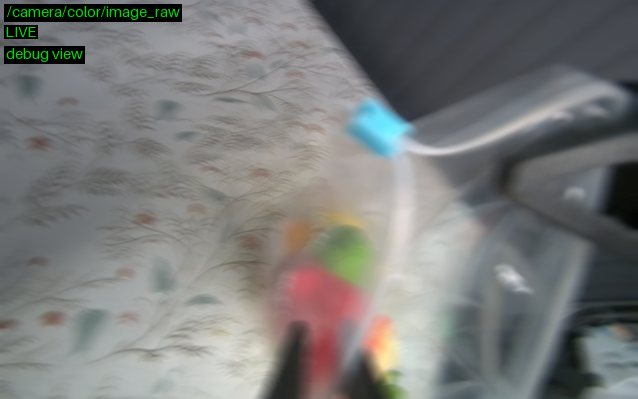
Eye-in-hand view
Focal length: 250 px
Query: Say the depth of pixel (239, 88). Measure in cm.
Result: About 36.9 cm
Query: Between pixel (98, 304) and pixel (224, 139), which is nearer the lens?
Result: Pixel (98, 304)
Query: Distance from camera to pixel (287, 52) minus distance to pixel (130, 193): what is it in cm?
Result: About 18.3 cm
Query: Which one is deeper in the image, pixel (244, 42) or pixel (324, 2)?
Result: Pixel (324, 2)
